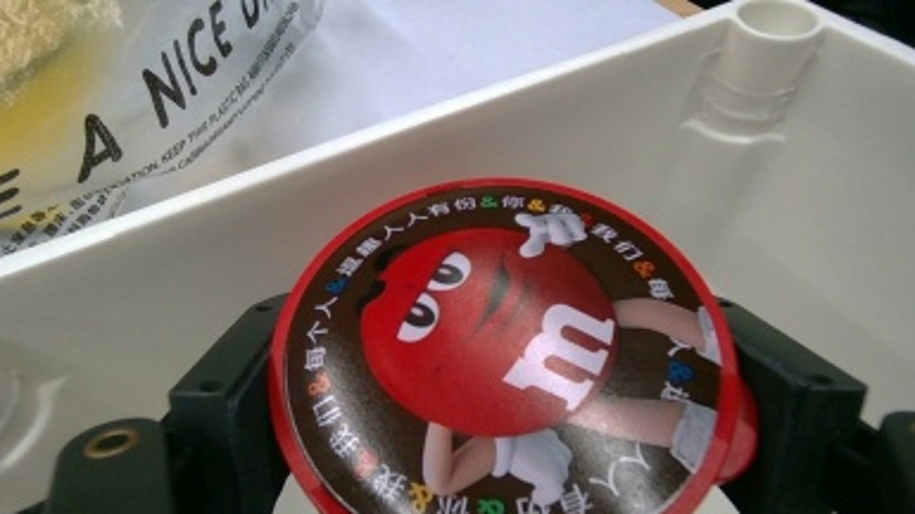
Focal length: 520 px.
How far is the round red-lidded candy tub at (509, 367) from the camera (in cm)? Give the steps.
True size ~ 5.8 cm
Opposite edges: (272, 373), (735, 373)
Size in the image = 735 - 272 = 463 px
Distance from the camera = focal length * true size / size in the image = 520 * 5.8 / 463 = 6.5 cm
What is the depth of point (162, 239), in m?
0.086
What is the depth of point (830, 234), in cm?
12.1
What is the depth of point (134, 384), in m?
0.105
